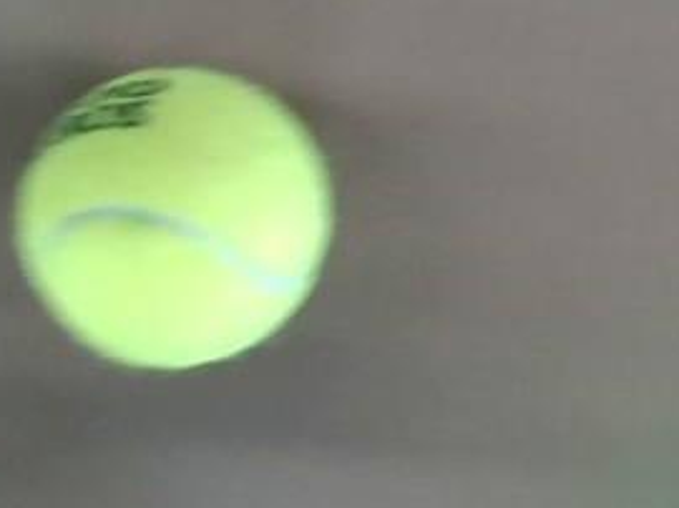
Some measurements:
**Question:** I need the width of the tennis ball.
**Answer:** ~6.8 cm

